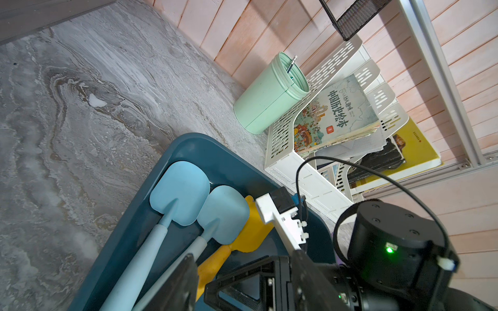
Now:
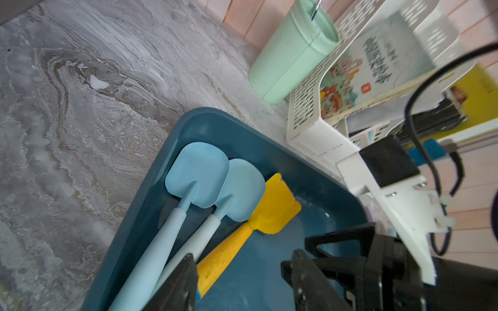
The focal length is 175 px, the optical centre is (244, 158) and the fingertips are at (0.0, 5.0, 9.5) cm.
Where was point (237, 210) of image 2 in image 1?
[222, 234]
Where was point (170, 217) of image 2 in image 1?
[152, 232]
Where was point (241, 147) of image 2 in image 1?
[224, 171]
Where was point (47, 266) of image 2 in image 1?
[21, 275]
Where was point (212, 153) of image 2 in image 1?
[194, 173]
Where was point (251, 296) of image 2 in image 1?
out of view
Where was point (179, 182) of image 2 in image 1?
[163, 199]
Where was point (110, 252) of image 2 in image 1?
[98, 261]
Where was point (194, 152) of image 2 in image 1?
[179, 171]
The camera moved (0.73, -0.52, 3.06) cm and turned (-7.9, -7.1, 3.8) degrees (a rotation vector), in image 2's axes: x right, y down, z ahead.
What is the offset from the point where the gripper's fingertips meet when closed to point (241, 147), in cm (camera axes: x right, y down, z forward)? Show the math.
Match in image 1: (224, 171)
Lens distortion: small
Corrected for the turn = (224, 171) rotated by (7.9, 7.1, -3.8) degrees = (246, 147)
Disparity in x = 246 − 241 = 5 px, too small to triangulate
Estimated depth ≈ 25.7 cm
Right of the camera = (x − centre x) × depth / focal length = (241 − 244) × 25.7 / 175 = -0.4 cm
Down from the camera = (y − centre y) × depth / focal length = (147 − 158) × 25.7 / 175 = -1.6 cm
Offset = (right, down, depth) − fingertips = (-0.4, -1.6, 25.7) − (0.0, 5.0, 9.5) = (-0.4, -6.6, 16.2) cm
Is that point where the fingertips would close? no
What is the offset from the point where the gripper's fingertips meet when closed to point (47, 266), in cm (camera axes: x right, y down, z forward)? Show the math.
Match in image 1: (21, 275)
Lens distortion: small
Corrected for the turn = (21, 275) rotated by (7.9, 7.1, -3.8) degrees = (89, 242)
Disparity in x = 89 − 47 = 42 px
Pixels from centre = 89 − 244 = -155 px
Depth = (focal length × move right − pixels from centre × move ahead) / disparity = (175 × 0.73 − (-155) × 3.06) / 42 = (127.75 − (-474.3)) / 42 = 602.05 / 42 = 14.3 cm
Right of the camera ≈ -16.3 cm
Down from the camera ≈ 8.3 cm
Offset = (right, down, depth) − fingertips = (-16.3, 8.3, 14.3) − (0.0, 5.0, 9.5) = (-16.3, 3.3, 4.8) cm
Is that point where the fingertips would close? no
